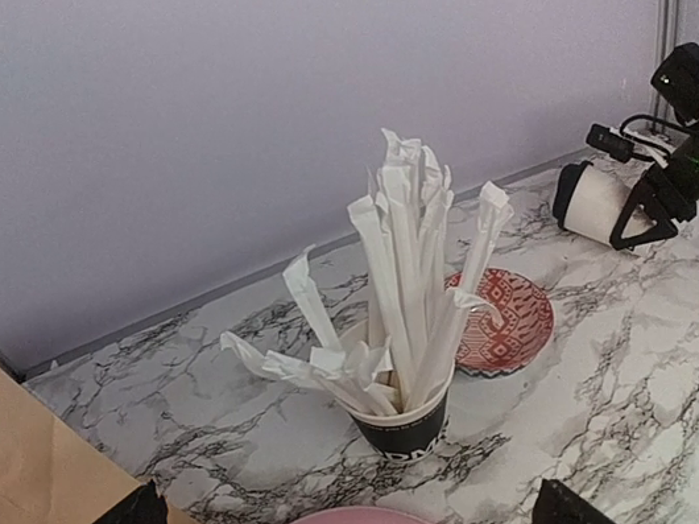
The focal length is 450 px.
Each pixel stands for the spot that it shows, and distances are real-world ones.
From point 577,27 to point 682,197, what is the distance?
329mm

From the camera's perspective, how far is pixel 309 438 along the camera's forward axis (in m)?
0.38

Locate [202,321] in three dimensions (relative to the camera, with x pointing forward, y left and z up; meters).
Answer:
(0.526, 0.181, -0.072)

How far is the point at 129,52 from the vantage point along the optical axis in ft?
1.27

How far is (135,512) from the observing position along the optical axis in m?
0.08

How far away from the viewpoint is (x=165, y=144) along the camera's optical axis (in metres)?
0.46

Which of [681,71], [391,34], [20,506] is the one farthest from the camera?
[391,34]

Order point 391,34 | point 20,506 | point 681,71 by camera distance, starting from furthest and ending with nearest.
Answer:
point 391,34, point 681,71, point 20,506

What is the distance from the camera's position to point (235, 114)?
0.47m

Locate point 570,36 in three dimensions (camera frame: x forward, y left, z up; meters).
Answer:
(0.540, -0.321, 0.332)

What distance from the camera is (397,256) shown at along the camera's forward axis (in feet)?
0.84

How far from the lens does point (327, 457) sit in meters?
0.36

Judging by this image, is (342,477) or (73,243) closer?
(342,477)

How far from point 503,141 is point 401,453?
1.547ft

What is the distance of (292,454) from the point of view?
1.216ft

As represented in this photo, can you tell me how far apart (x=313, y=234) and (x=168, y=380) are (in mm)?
264

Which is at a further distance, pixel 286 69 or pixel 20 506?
pixel 286 69

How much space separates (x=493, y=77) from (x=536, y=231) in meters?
0.21

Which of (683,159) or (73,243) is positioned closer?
(683,159)

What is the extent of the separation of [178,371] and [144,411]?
6.1 cm

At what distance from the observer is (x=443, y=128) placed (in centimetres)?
56.6

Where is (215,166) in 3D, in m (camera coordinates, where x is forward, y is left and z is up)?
(0.494, 0.155, 0.111)

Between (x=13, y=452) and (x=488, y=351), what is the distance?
0.38 meters
